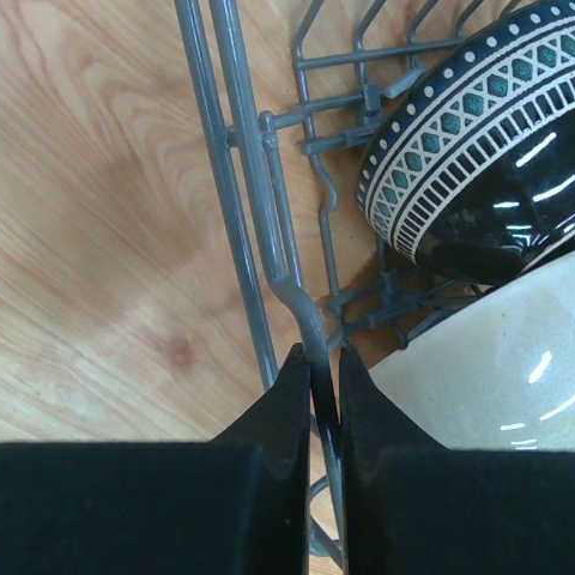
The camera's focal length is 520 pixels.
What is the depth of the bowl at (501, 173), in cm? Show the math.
Real span: about 7.2 cm
Opposite edges: (456, 50), (565, 250)
Span in pixels = sqrt((565 - 456)^2 + (250 - 50)^2) = 228 px
Distance = focal length * real span / span in pixels = 520 * 7.2 / 228 = 16.4 cm
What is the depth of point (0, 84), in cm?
15.1
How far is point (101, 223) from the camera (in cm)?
17.6
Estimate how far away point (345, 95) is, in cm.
21.1
